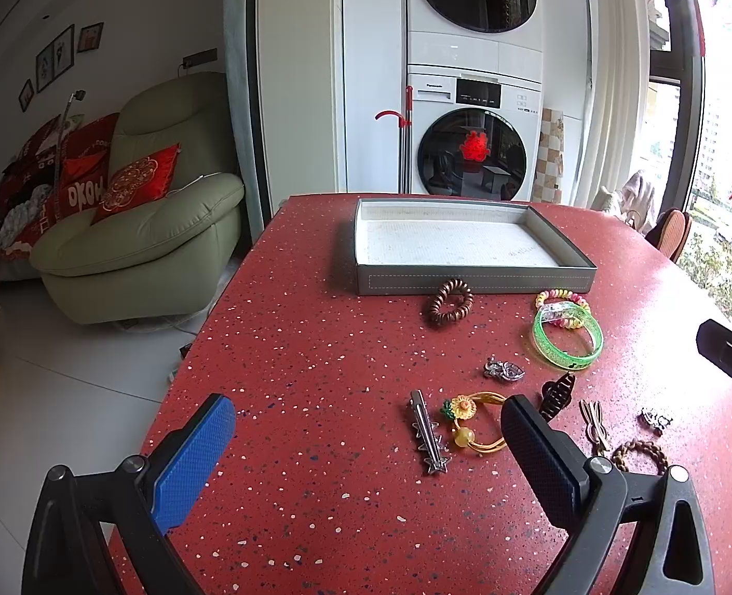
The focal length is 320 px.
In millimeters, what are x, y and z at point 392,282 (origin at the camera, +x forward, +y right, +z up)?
(325, 27, 16)

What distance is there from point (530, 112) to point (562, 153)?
290 millimetres

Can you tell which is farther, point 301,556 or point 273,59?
point 273,59

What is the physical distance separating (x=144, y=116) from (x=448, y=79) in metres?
1.491

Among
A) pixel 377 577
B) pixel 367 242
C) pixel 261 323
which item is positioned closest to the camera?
pixel 377 577

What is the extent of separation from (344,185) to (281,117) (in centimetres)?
43.5

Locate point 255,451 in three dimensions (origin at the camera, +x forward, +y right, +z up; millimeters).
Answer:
(194, -77, -106)

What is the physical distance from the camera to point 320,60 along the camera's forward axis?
2.734ft

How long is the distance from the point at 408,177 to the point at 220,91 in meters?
1.016

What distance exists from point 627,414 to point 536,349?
0.364ft

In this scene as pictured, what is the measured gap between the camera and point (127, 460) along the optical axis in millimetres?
61

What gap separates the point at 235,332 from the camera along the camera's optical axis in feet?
0.969

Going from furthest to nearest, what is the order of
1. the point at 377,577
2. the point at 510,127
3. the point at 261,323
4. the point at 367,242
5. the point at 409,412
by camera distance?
the point at 510,127 > the point at 367,242 > the point at 261,323 > the point at 409,412 > the point at 377,577

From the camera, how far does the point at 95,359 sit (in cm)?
96.2

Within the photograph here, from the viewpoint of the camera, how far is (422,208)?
1.616 feet

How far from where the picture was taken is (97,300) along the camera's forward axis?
908 mm

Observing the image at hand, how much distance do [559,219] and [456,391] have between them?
0.494m

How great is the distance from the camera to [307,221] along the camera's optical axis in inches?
20.22

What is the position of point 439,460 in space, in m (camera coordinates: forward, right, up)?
(0.180, 0.046, -0.103)

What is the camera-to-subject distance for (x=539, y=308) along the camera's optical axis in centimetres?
30.4

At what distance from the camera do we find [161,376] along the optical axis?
0.931 m

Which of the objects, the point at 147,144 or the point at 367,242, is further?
the point at 147,144

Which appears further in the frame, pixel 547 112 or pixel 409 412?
pixel 547 112
